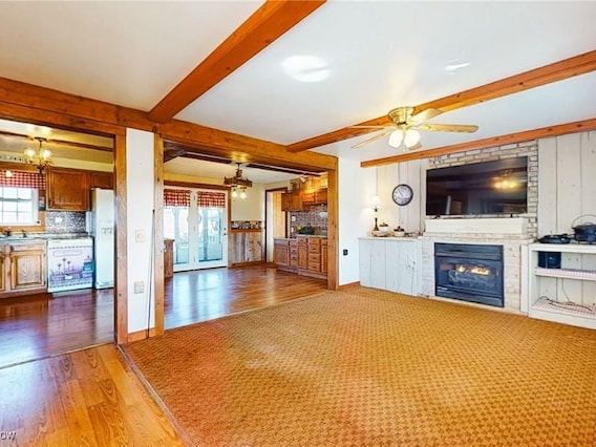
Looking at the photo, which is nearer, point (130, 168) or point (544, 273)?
point (130, 168)

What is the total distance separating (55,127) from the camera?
2.82 m

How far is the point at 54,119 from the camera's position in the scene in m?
2.72

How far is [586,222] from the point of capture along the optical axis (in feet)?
12.8

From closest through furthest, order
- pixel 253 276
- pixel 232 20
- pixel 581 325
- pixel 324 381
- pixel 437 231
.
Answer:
pixel 232 20, pixel 324 381, pixel 581 325, pixel 437 231, pixel 253 276

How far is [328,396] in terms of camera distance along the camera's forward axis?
2149 mm

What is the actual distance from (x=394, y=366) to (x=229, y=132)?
10.6ft

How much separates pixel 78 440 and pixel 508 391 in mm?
2816

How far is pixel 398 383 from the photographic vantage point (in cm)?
232

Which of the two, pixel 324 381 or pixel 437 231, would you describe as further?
pixel 437 231

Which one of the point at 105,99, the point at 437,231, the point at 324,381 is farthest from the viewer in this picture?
the point at 437,231

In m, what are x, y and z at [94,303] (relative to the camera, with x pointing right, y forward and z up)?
(-3.08, 4.49, -1.21)

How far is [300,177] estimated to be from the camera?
25.4ft

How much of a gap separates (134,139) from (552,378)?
4.35 m

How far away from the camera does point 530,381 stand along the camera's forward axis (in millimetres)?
2323

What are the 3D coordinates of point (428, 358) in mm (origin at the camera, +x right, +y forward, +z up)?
(1174, 2732, -1216)

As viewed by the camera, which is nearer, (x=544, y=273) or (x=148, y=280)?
(x=148, y=280)

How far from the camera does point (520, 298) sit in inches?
158

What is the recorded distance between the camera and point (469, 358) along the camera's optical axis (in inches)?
107

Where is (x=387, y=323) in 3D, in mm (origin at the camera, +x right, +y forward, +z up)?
(1080, 3654, -1211)

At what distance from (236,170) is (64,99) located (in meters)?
3.93

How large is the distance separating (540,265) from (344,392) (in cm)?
349

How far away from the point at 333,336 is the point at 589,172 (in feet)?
12.6
